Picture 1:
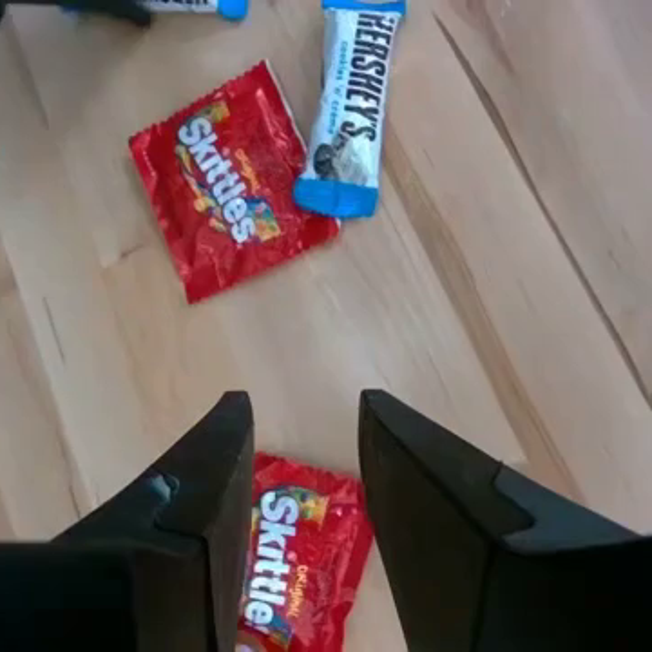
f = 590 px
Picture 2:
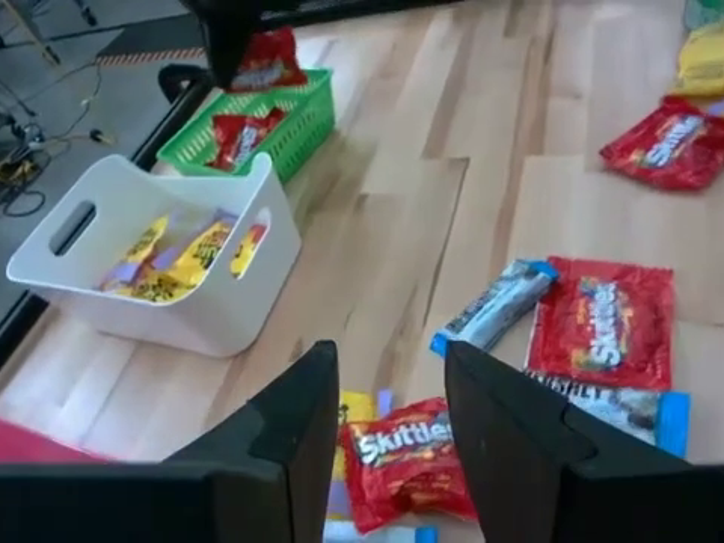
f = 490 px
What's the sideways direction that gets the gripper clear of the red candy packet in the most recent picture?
left
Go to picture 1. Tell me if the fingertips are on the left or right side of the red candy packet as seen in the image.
right
